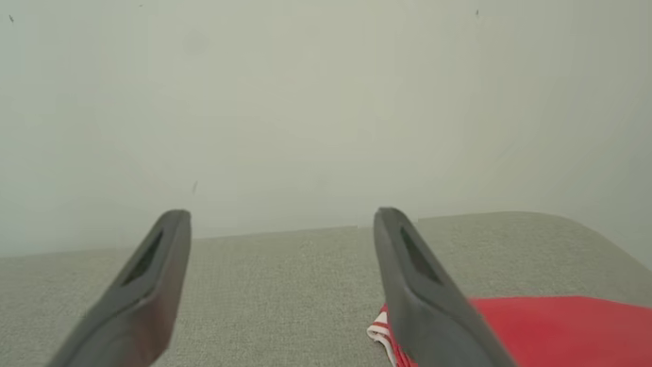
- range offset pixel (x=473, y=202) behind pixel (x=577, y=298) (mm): 338
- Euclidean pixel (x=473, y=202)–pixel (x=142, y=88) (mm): 464
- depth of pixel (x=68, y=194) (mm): 612
